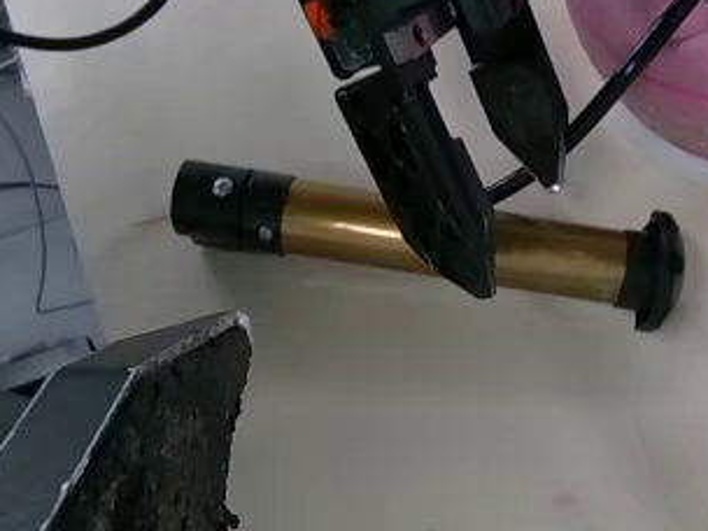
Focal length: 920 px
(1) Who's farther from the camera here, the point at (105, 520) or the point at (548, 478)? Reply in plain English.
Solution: Of the pair the point at (105, 520) and the point at (548, 478), the one farther out is the point at (548, 478).
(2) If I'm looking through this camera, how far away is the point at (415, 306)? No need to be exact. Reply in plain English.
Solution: The estimated depth of the point at (415, 306) from the camera is 35 cm.
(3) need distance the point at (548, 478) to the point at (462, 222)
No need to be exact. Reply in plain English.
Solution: The distance of the point at (548, 478) from the point at (462, 222) is about 10 cm.
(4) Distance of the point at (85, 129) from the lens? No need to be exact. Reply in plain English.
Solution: In this image, the depth of the point at (85, 129) is roughly 42 cm.
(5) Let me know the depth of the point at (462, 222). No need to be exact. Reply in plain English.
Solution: The point at (462, 222) has a depth from the camera of 28 cm.
